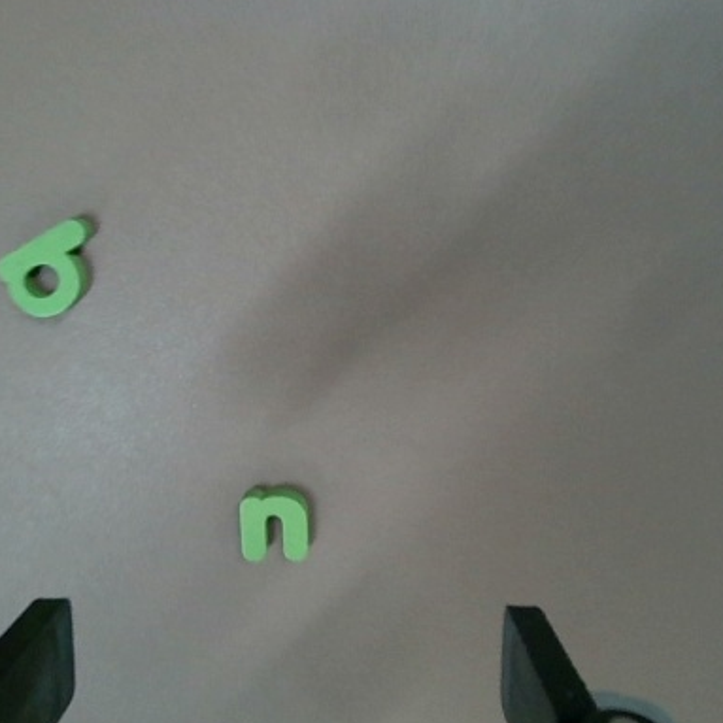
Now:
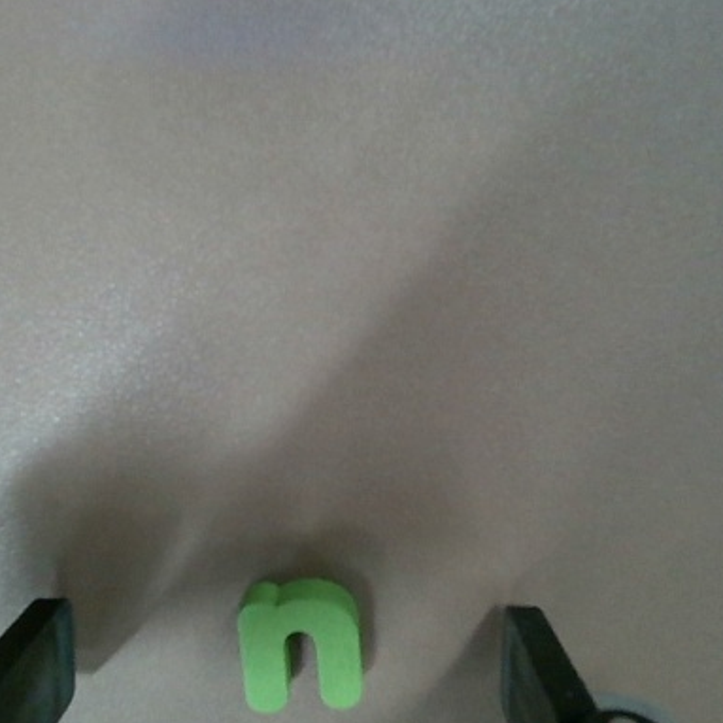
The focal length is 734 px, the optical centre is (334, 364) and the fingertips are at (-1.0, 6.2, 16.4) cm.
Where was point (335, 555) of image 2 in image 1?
[298, 473]
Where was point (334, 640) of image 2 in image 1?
[293, 521]
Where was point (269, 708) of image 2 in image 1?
[255, 559]
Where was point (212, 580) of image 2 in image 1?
[226, 486]
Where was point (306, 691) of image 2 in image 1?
[276, 550]
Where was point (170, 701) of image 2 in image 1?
[197, 556]
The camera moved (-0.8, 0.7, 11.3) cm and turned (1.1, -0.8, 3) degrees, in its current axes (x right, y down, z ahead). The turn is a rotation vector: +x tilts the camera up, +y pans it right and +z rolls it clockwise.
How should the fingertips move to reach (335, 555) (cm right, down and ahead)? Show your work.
In image 1: (298, 473)
Lens distortion: small
Corrected for the turn = (298, 473) rotated by (-1.1, 0.8, -3) degrees = (314, 489)
Shift in y = 489 - 555 = -66 px
Pixels from centre = 489 - 364 = 125 px
Depth = (focal length * move down - pixels from centre * move ahead) / shift = (734 * 0.7 - 125 * 11.3) / (-66) = (513.8 - 1412.5) / (-66) = -898.7 / (-66) = 13.6 cm
Right of the camera = (x - centre x) * depth / focal length = (335 - 334) * 13.6 / 734 = 0.0 cm
Down from the camera = (y - centre y) * depth / focal length = (555 - 364) * 13.6 / 734 = 3.5 cm
From the fingertips = (right, down, depth) - fingertips = (0.0, 3.5, 13.6) - (-1.0, 6.2, 16.4) = (1.0, -2.7, -2.8) cm
Between the fingers? no
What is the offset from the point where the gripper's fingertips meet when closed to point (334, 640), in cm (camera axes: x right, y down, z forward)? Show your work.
In image 1: (293, 521)
Lens distortion: small
Corrected for the turn = (293, 521) rotated by (-1.1, 0.8, -3) degrees = (312, 537)
Shift in y = 537 - 640 = -103 px
Pixels from centre = 537 - 364 = 173 px
Depth = (focal length * move down - pixels from centre * move ahead) / shift = (734 * 0.7 - 173 * 11.3) / (-103) = (513.8 - 1954.9) / (-103) = -1441.1 / (-103) = 14.0 cm
Right of the camera = (x - centre x) * depth / focal length = (334 - 334) * 14.0 / 734 = 0.0 cm
Down from the camera = (y - centre y) * depth / focal length = (640 - 364) * 14.0 / 734 = 5.3 cm
From the fingertips = (right, down, depth) - fingertips = (0.0, 5.3, 14.0) - (-1.0, 6.2, 16.4) = (1.0, -0.9, -2.4) cm
Between the fingers? maybe
